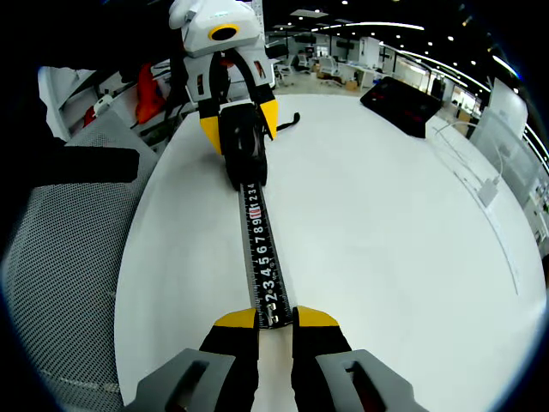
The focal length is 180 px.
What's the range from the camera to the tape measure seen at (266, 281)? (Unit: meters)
about 0.130m
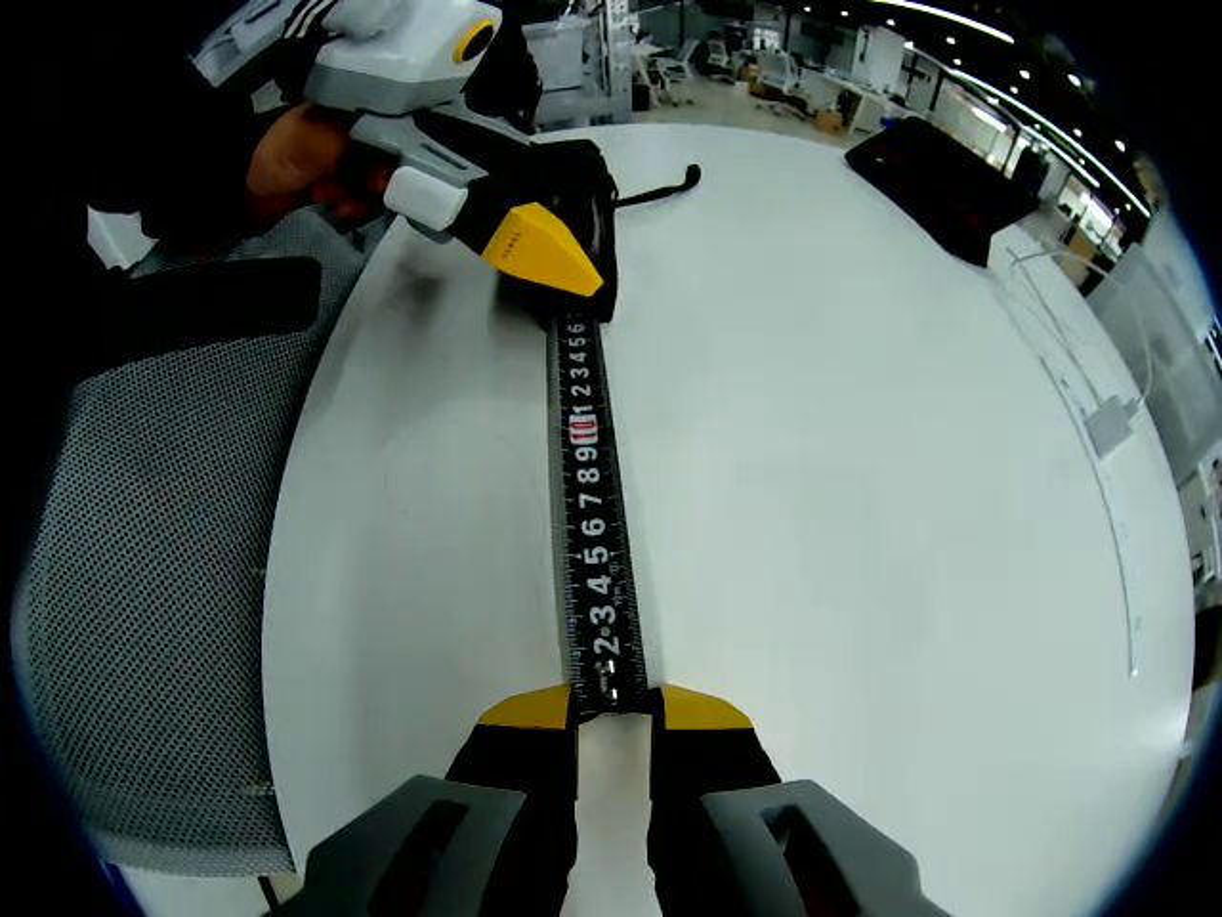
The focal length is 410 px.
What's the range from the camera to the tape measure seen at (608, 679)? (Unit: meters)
about 0.107m
